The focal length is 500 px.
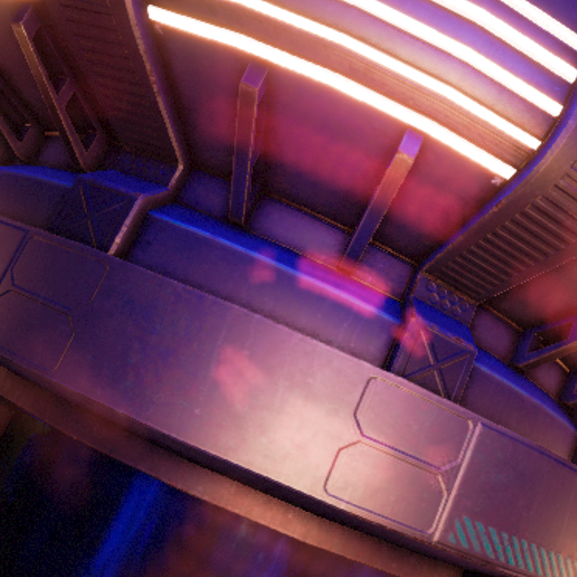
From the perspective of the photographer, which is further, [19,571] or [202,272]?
[19,571]

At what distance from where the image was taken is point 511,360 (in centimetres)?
309

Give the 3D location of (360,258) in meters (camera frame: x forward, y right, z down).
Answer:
(2.70, 0.40, -0.15)

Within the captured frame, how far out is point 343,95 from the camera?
2.29m

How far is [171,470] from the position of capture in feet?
8.76

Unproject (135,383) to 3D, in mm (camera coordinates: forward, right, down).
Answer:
(2303, -685, 448)

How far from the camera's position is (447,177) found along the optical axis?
93.9 inches

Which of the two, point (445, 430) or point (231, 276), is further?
point (231, 276)

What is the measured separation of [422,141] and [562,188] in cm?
64

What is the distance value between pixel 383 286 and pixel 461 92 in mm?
1123

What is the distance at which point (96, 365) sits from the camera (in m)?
2.37

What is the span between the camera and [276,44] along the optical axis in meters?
2.27

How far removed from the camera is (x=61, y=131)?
317 centimetres

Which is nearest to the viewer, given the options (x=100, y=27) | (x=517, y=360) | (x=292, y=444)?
(x=292, y=444)

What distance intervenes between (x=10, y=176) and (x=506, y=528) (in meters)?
3.57

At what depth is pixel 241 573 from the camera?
106 inches

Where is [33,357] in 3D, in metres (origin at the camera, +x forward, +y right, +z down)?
(2.45, -1.19, 0.34)

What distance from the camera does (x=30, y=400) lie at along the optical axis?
309cm

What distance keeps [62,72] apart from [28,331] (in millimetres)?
1490

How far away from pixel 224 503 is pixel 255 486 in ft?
0.79

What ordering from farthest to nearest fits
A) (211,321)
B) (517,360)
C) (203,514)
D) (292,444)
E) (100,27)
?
(517,360) → (203,514) → (100,27) → (211,321) → (292,444)

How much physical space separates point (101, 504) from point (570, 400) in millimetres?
3196

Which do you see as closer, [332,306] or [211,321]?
[211,321]
